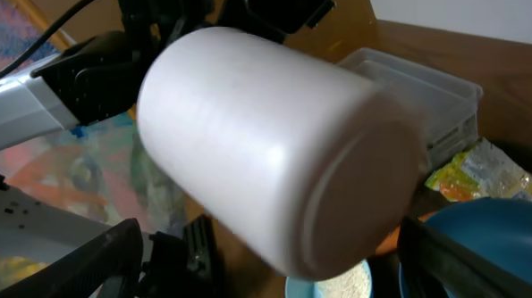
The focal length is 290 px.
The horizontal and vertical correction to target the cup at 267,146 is zero centimetres left and four centimetres up.
